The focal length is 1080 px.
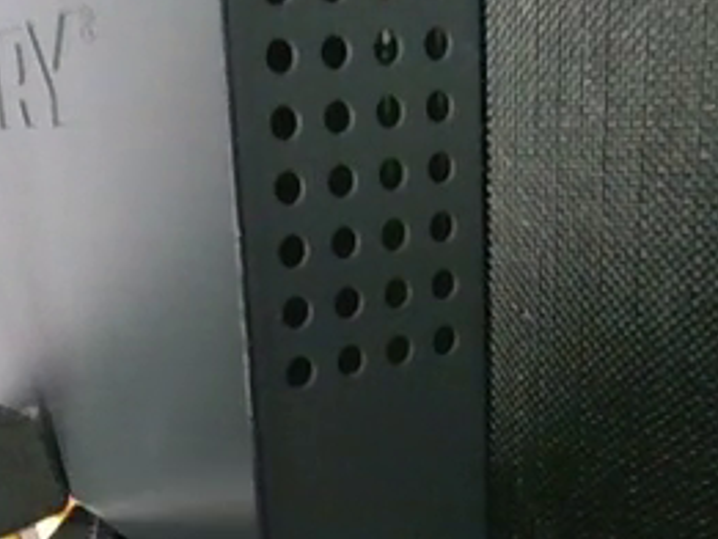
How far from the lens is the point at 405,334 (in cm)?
9.3

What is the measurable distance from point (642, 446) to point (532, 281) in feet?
0.054

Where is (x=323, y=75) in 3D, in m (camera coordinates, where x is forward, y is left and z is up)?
(0.086, 0.003, 0.015)

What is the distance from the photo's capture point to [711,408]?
0.270 ft

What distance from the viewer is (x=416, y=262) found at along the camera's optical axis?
0.093 meters

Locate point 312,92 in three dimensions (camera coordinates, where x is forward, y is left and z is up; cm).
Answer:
(8.5, 0.4, 1.3)

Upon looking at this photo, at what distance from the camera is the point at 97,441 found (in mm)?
115

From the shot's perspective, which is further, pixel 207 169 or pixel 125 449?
pixel 125 449

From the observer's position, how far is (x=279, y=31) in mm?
83

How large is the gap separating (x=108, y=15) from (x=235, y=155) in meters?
0.023

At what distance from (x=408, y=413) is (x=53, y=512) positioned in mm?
52

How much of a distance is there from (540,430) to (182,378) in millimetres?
31

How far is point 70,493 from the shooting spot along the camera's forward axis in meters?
0.125

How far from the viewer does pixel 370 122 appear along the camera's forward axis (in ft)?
0.290

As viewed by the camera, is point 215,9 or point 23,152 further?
point 23,152

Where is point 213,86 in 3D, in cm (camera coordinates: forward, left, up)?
(8.3, 1.1, 1.4)

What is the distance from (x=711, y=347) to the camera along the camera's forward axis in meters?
0.082

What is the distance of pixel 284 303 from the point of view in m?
0.086

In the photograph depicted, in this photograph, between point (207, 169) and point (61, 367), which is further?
point (61, 367)

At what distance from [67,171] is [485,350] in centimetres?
4.5
